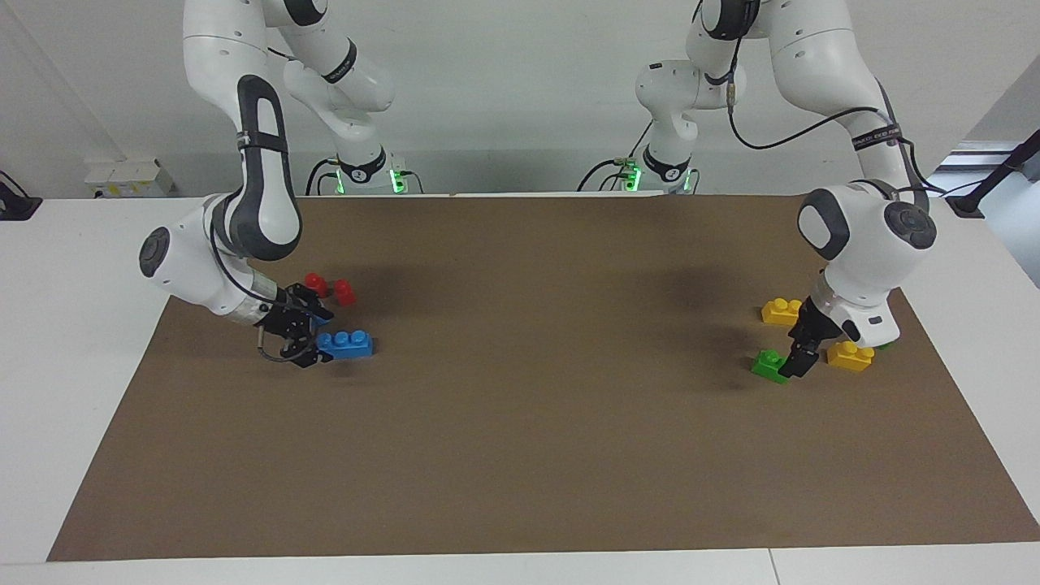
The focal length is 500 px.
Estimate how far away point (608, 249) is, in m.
1.152
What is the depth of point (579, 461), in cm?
86.9
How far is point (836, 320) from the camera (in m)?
0.741
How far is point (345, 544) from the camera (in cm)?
78.4
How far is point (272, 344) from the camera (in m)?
0.988
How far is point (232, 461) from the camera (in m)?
0.858
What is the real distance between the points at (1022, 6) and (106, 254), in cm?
265.9
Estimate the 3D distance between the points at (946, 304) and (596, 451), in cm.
85.8
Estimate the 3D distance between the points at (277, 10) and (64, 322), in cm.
76.8
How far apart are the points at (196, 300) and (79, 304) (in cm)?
54.7
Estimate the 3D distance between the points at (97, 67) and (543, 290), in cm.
161.8
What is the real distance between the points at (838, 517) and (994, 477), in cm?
30.9
